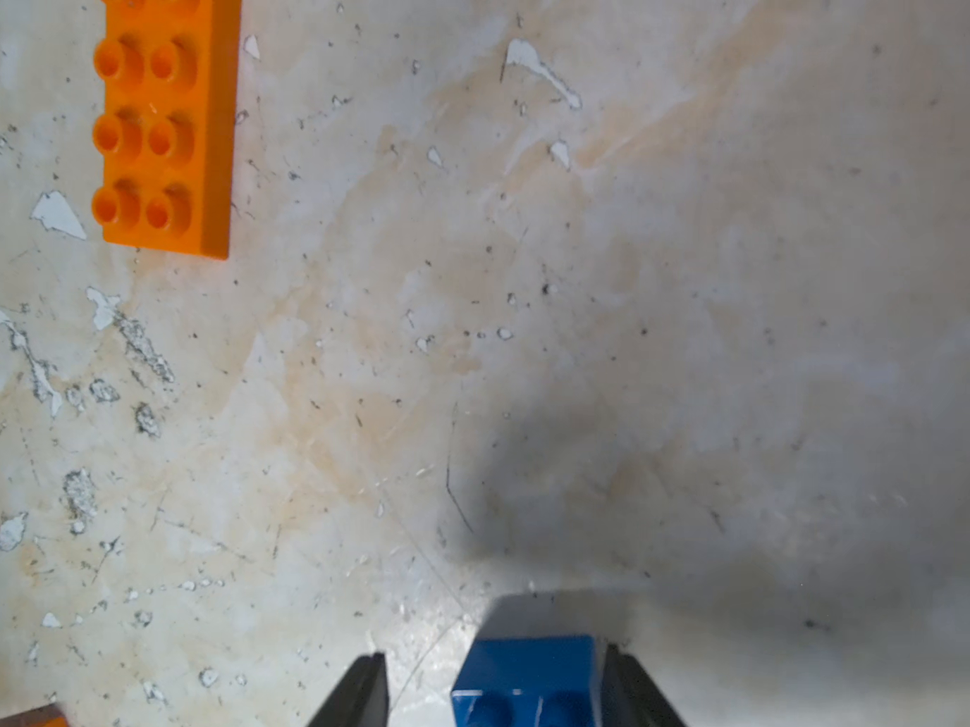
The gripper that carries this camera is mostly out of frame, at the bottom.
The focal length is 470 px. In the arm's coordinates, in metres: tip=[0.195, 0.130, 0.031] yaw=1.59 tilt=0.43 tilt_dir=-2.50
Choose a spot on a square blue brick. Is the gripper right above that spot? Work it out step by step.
Square blue brick: pixel (526, 682)
Spot straight below the gripper: (508, 612)
Error right in the image ~ 0.008 m
Error up in the image ~ -0.003 m
Image right, in the arm's axes = (cos(yaw), sin(yaw)) = (cos(1.59), sin(1.59)) = (-0.019, 1.000)
Image up, in the arm's axes = (-sin(yaw), cos(yaw)) = (-1.000, -0.019)
Move = error right * image right + error up * image up = 0.008 * (-0.019, 1.000) + (-0.003) * (-1.000, -0.019) = (0.003, 0.008) m
New position = tip + move = (0.195, 0.130) + (0.003, 0.008) = (0.198, 0.138) m
Distance to move = sqrt(0.003**2 + 0.008**2) = 0.009 m
Lined up (within 0.02 m)? 0.009 < 0.02, so yes
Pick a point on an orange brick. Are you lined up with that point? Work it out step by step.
Orange brick: pixel (165, 60)
Spot straight below the gripper: (508, 612)
Error right in the image ~ -0.082 m
Error up in the image ~ 0.127 m
Image right, in the arm's axes = (cos(yaw), sin(yaw)) = (cos(1.59), sin(1.59)) = (-0.019, 1.000)
Image up, in the arm's axes = (-sin(yaw), cos(yaw)) = (-1.000, -0.019)
Move = error right * image right + error up * image up = -0.082 * (-0.019, 1.000) + 0.127 * (-1.000, -0.019) = (-0.125, -0.084) m
New position = tip + move = (0.195, 0.130) + (-0.125, -0.084) = (0.070, 0.046) m
Distance to move = sqrt((-0.125)**2 + (-0.084)**2) = 0.151 m
Lined up (within 0.02 m)? 0.151 >= 0.02, so no
